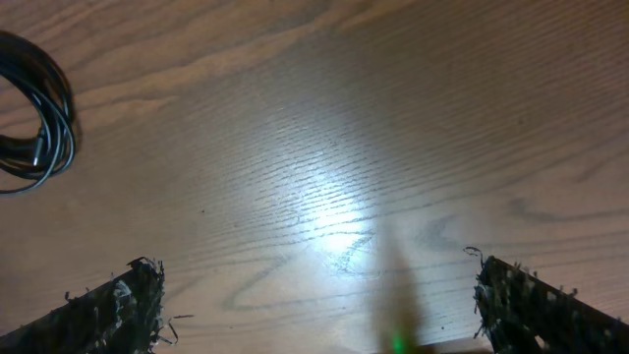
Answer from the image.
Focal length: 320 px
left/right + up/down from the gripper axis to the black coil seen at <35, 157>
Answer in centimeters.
left 25.1 centimeters, down 3.3 centimeters
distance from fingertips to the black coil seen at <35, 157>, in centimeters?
31.8 centimeters
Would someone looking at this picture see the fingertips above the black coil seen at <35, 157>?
no
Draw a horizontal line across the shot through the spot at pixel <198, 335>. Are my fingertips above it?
yes
